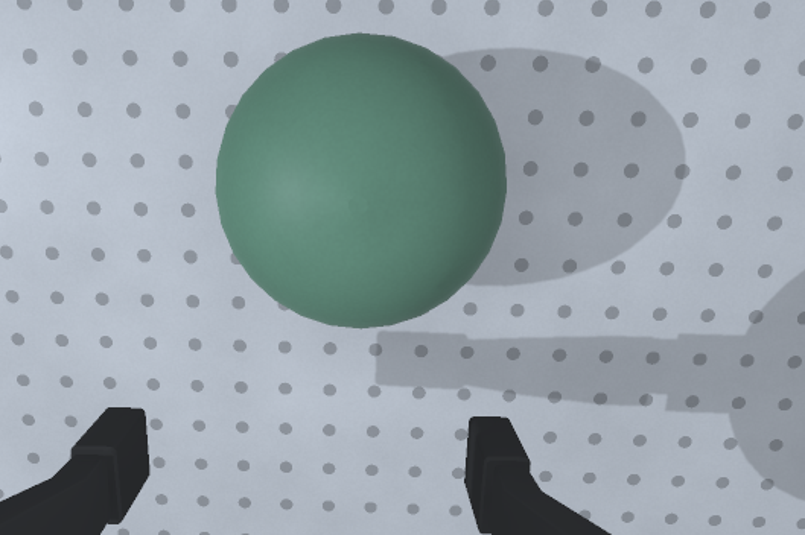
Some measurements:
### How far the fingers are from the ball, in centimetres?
6.1

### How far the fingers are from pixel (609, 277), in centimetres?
10.1

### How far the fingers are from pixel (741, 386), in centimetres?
13.7

